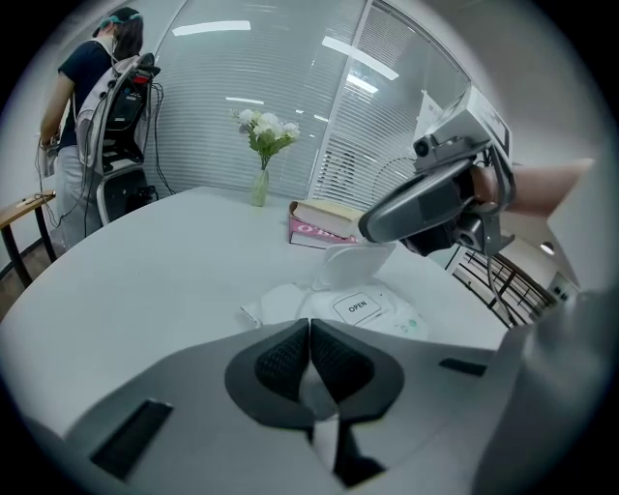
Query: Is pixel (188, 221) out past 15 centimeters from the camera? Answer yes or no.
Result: yes
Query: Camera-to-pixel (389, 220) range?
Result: That's 10.0 centimeters.
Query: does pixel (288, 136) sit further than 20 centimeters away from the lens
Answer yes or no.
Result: yes
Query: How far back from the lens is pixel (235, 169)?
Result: 63.0 centimeters.
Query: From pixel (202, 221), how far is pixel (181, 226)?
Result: It comes to 5.2 centimeters.
